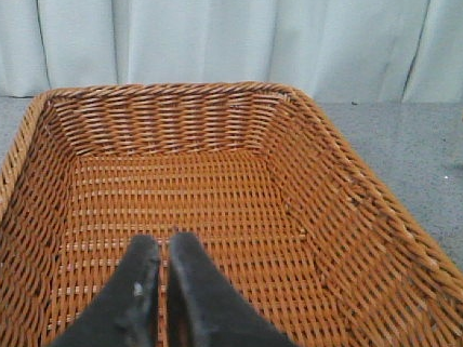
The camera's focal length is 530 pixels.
required lateral move for the brown basket at x=241, y=164: Right.
fingertips to the brown basket at x=241, y=164 along approach axis: 33.5 cm.
